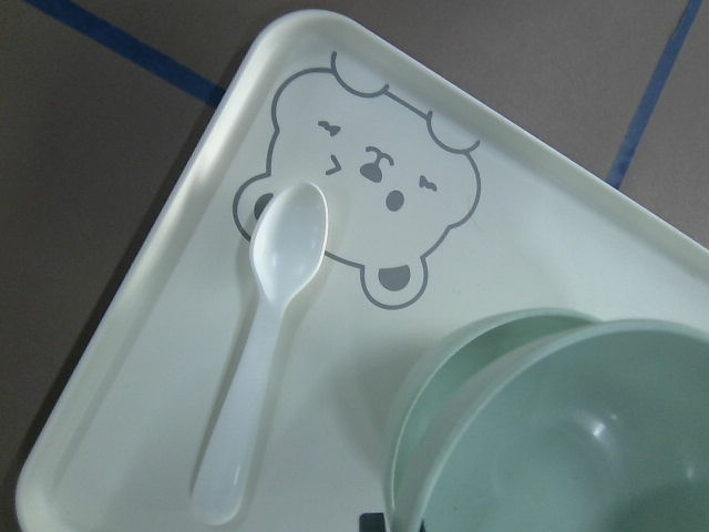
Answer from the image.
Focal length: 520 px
Checking: how far is the spot at x=638, y=288 from my camera right now?
[1] 515 millimetres
[2] 165 millimetres
[3] 909 millimetres
[4] 291 millimetres
Answer:
[4] 291 millimetres
Checking: how far is the spot at x=677, y=452 from my camera right now?
[1] 438 millimetres
[2] 128 millimetres
[3] 193 millimetres
[4] 290 millimetres
Answer:
[3] 193 millimetres
Checking: how far is the spot at x=254, y=371 from my camera right now?
[1] 456 millimetres
[2] 234 millimetres
[3] 120 millimetres
[4] 62 millimetres
Answer:
[2] 234 millimetres
